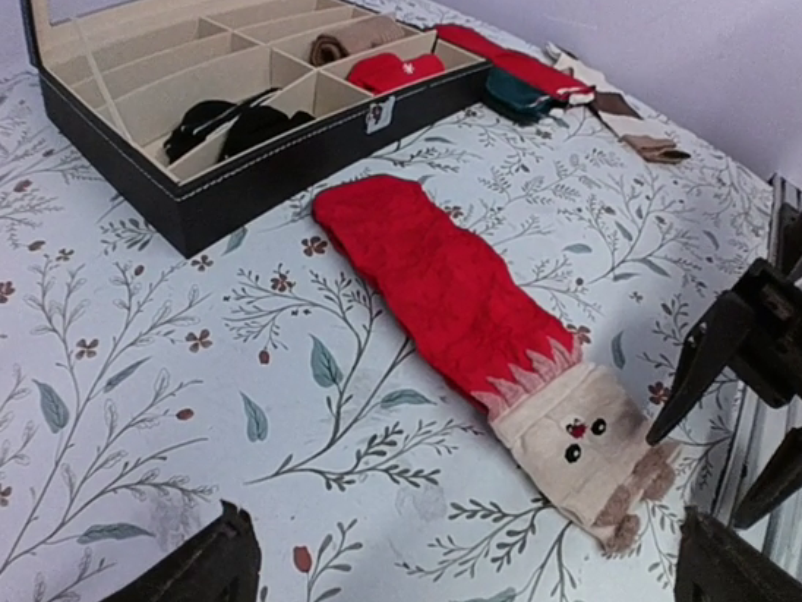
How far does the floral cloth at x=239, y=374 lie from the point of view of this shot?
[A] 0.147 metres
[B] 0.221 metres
B

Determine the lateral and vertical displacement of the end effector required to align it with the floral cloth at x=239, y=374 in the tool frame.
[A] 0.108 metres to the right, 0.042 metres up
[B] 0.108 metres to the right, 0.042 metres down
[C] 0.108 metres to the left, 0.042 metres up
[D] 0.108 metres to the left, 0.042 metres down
D

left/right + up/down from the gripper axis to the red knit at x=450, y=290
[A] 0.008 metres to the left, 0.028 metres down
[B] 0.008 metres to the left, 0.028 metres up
A

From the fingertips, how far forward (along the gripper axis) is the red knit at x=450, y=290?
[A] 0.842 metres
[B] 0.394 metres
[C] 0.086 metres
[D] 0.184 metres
D

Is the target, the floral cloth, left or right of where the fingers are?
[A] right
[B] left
B

